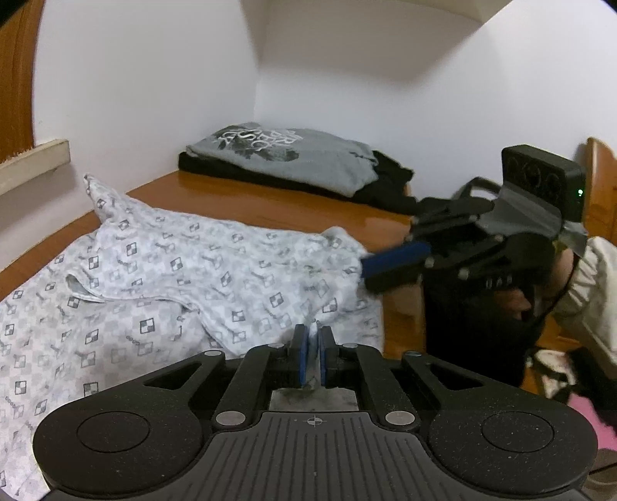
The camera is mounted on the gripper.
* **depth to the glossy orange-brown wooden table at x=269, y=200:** 40.0 centimeters
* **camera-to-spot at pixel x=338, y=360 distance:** 9.3 centimeters
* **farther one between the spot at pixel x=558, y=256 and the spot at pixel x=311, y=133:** the spot at pixel x=311, y=133
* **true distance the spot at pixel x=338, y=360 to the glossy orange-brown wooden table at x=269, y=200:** 33.6 centimeters
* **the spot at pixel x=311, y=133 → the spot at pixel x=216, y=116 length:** 22.0 centimeters
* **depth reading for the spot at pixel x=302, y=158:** 46.5 centimeters
